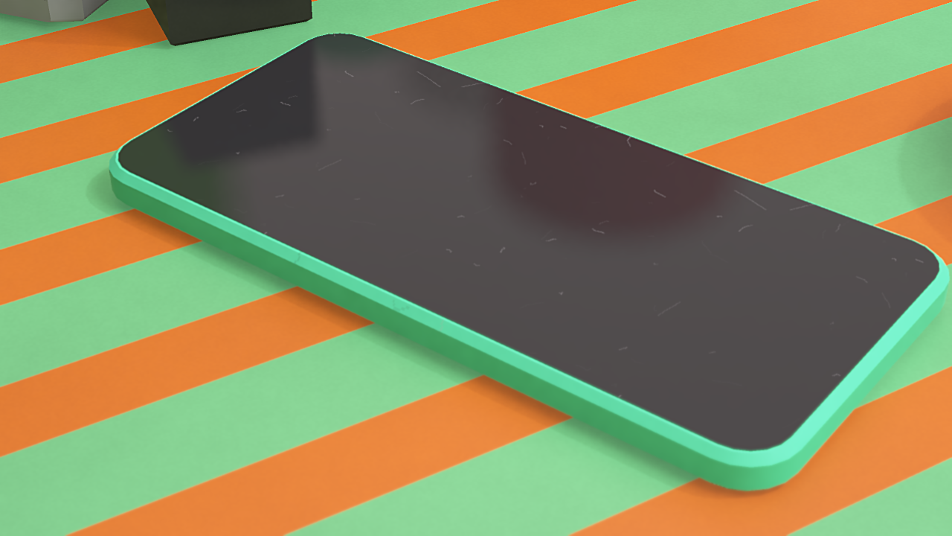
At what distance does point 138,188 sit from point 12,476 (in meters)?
0.076

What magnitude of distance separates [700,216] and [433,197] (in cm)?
5.1

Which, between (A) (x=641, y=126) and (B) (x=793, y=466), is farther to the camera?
(A) (x=641, y=126)

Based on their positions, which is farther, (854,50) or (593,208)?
(854,50)

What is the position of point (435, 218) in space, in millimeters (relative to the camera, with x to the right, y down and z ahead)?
(-8, -9, 320)

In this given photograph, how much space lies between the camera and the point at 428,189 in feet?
1.076

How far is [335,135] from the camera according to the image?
13.56 inches

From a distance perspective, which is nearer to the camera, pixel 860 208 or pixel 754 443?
pixel 754 443

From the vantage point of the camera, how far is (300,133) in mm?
345

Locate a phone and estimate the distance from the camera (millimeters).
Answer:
[547, 251], 311 millimeters

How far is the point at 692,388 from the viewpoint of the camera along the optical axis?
0.279m

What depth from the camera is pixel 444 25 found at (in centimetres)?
40.2

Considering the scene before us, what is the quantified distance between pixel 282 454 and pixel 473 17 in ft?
0.522

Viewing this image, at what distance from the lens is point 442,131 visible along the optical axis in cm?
34.6

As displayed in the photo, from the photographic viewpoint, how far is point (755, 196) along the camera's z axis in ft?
1.069

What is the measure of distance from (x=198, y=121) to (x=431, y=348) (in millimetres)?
84

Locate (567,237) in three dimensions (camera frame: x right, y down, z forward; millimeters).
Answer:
(17, -6, 315)

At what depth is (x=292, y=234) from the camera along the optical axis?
1.035 feet
